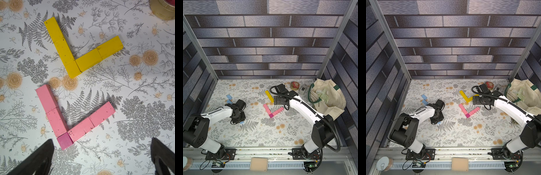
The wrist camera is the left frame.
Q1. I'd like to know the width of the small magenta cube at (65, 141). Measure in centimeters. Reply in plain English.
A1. The small magenta cube at (65, 141) measures 3.0 centimeters across.

